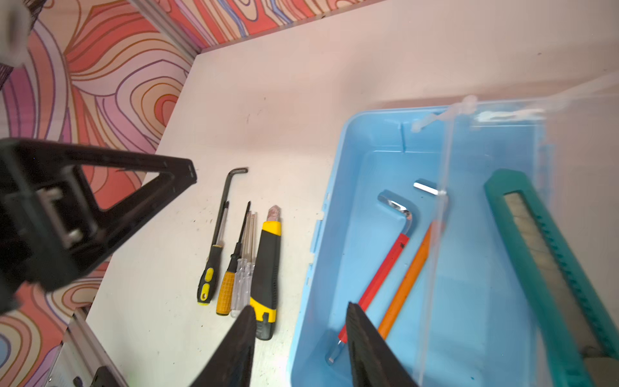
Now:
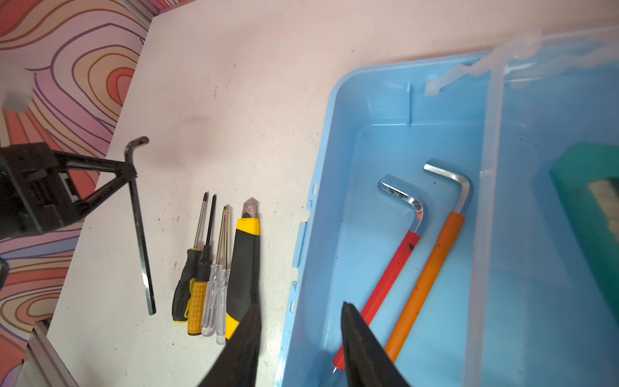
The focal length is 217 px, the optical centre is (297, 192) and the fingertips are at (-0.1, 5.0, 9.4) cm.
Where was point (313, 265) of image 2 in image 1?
[324, 260]
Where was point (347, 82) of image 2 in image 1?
[355, 120]
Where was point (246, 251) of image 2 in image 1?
[269, 248]
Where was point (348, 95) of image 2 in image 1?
[355, 129]
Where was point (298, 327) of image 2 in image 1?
[310, 310]
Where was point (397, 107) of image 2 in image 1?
[393, 139]
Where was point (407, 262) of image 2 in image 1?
[399, 258]
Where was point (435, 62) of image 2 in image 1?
[416, 110]
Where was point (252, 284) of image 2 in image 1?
[273, 275]
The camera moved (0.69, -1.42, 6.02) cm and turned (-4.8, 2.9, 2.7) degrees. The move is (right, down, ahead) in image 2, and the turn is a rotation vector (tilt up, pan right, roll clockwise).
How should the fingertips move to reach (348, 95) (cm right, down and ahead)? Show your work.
Match in image 1: (355, 129)
Lens distortion: small
Without the rotation = (355, 129) rotated by (4.8, -2.9, -2.7) degrees = (341, 107)
Shift in y = 107 - 95 = 12 px
Pixels from centre = 107 - 192 = -85 px
Depth = (focal length * move down - pixels from centre * move ahead) / shift = (217 * (-1.42) - (-85) * 6.02) / 12 = (-308.14 - (-511.7)) / 12 = 203.56 / 12 = 17.0 cm
Right of the camera ≈ 4.0 cm
Down from the camera ≈ -7.2 cm
Offset = (right, down, depth) - fingertips = (4.0, -7.2, 17.0) - (-0.1, 5.0, 9.4) = (4.1, -12.2, 7.6) cm
If I closed now, would that point be between the fingertips? no
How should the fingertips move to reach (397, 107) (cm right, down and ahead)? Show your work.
Match in image 1: (393, 139)
Lens distortion: small
Without the rotation = (393, 139) rotated by (4.8, -2.9, -2.7) degrees = (379, 116)
Shift in x = 379 - 397 = -18 px
Pixels from centre = 379 - 297 = 82 px
Depth = (focal length * move right - pixels from centre * move ahead) / shift = (217 * 0.69 - 82 * 6.02) / (-18) = (149.73 - 493.64) / (-18) = -343.91 / (-18) = 19.1 cm
Right of the camera ≈ 8.9 cm
Down from the camera ≈ -7.0 cm
Offset = (right, down, depth) - fingertips = (8.9, -7.0, 19.1) - (-0.1, 5.0, 9.4) = (9.0, -12.0, 9.7) cm
If I closed now, would that point be between the fingertips? no
